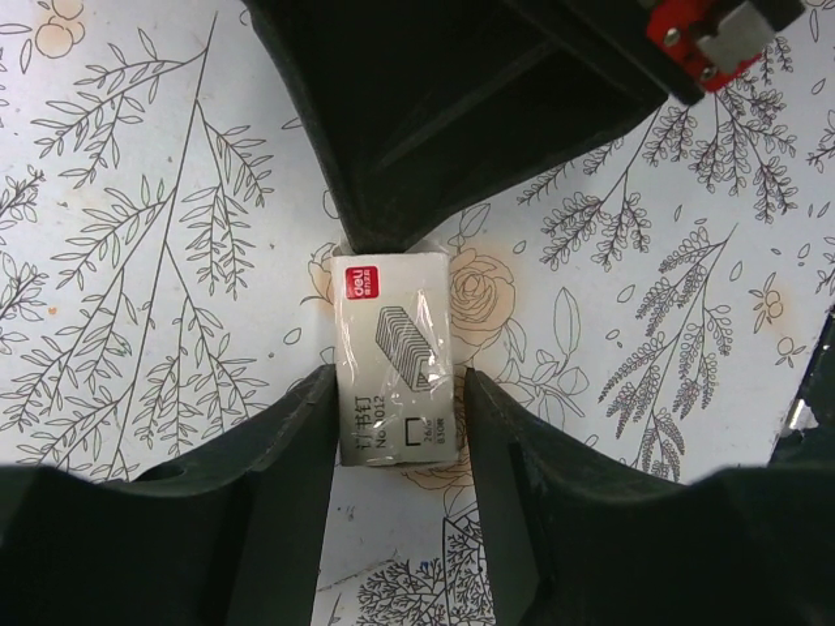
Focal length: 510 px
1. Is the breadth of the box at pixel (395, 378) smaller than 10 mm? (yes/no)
no
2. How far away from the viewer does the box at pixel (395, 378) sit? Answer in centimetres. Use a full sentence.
The estimated depth of the box at pixel (395, 378) from the camera is 13 cm.
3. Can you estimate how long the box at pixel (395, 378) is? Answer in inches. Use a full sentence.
The maximum extent of the box at pixel (395, 378) is roughly 2 in.
